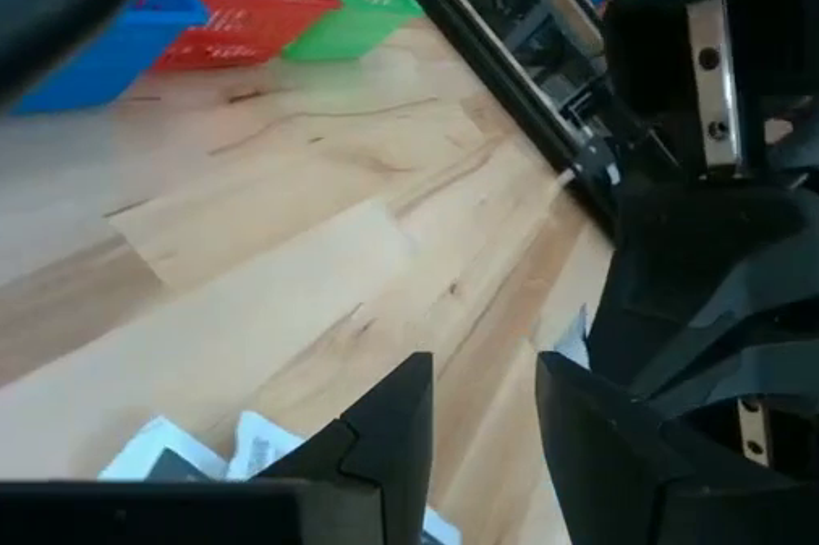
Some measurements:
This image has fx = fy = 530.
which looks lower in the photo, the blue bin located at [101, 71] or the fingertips the fingertips
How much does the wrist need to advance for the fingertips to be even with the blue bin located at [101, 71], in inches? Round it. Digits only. 4
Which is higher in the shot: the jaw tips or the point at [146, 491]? the jaw tips
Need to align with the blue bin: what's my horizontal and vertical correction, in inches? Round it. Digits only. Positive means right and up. (-5, +3)
